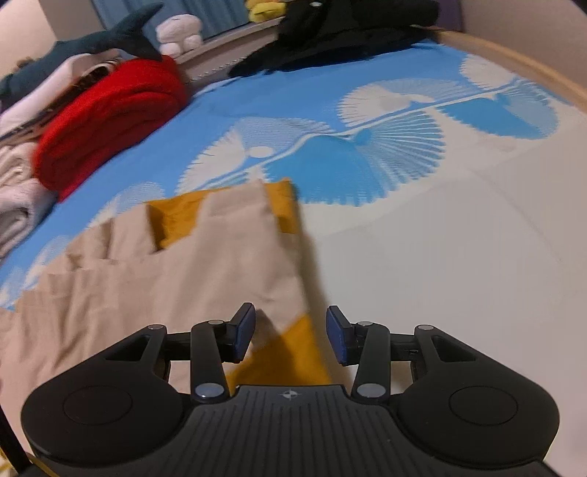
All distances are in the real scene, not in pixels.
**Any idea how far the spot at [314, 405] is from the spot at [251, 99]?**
66.1 centimeters.

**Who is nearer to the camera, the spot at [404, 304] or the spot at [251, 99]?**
The spot at [404, 304].

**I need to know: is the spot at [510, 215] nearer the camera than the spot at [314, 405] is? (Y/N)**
N.

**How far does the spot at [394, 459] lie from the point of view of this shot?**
3.7 centimeters.

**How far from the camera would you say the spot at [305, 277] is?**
24.8 centimeters.

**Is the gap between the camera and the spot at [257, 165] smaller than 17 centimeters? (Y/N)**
N.

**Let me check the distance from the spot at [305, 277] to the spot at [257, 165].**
21.3 centimeters.

